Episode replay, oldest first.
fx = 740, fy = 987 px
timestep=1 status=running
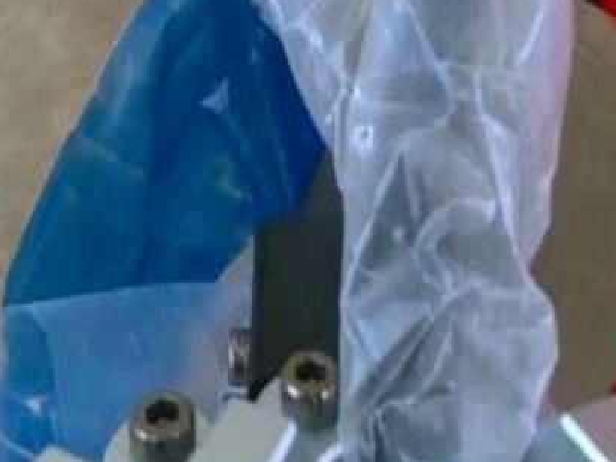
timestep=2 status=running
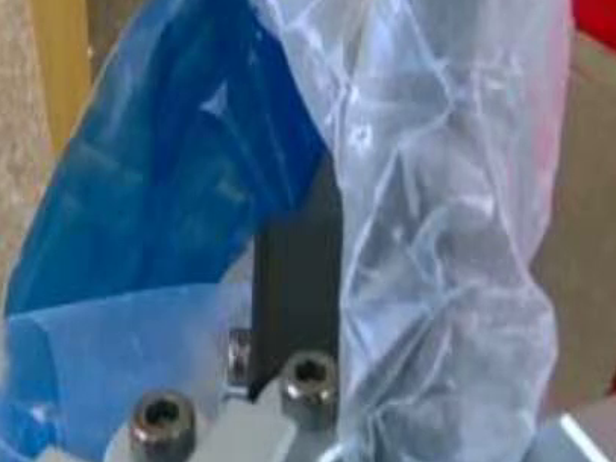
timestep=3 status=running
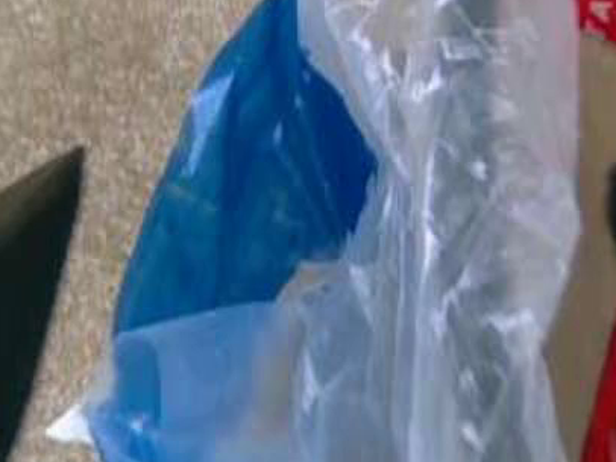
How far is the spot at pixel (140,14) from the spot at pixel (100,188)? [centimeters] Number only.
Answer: 7.3
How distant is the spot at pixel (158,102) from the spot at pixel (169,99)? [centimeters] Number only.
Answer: 0.5
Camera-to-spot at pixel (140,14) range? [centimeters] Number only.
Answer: 37.6
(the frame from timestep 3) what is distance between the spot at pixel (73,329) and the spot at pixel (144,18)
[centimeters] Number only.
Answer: 12.4
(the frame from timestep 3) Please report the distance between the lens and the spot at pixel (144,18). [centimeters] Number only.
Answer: 37.7
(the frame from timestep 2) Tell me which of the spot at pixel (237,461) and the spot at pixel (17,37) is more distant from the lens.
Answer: spot at pixel (17,37)
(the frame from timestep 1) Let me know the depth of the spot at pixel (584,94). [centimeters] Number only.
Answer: 12.3
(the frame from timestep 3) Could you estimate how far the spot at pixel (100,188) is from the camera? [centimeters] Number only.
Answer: 35.5
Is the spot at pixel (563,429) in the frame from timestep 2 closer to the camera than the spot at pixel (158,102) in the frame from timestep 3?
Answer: yes
